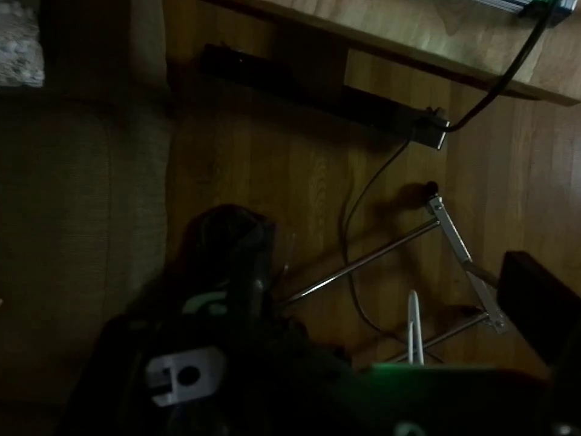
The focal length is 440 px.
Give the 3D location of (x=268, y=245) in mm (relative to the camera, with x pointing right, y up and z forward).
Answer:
(-58, -73, 1168)

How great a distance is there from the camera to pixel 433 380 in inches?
3.68

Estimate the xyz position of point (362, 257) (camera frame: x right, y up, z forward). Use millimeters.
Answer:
(193, -105, 1189)

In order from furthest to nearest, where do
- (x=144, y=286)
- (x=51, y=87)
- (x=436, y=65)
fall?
(x=144, y=286) > (x=51, y=87) > (x=436, y=65)

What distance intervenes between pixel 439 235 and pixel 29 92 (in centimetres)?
96.9

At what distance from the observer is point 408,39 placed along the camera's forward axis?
470mm

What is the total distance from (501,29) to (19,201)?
783 mm

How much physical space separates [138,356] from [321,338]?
1.157 meters

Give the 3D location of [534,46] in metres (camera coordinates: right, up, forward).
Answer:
(0.252, 0.176, 0.456)

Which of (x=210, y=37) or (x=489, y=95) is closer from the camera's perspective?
(x=489, y=95)

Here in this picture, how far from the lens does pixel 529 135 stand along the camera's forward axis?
1.133 m

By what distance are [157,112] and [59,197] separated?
0.370m

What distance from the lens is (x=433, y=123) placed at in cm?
101.5

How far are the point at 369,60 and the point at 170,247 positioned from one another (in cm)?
72.7

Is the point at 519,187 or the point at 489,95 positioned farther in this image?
the point at 519,187

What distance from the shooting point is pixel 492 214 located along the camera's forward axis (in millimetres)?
1155

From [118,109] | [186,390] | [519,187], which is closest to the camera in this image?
[186,390]

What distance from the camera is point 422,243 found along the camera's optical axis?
46.09 inches

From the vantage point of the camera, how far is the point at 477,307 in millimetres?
1168

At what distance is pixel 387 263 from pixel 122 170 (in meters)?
0.697

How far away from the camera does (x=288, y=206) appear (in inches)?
47.19

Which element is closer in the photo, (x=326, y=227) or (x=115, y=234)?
(x=115, y=234)

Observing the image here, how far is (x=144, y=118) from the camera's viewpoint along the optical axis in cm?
98.2
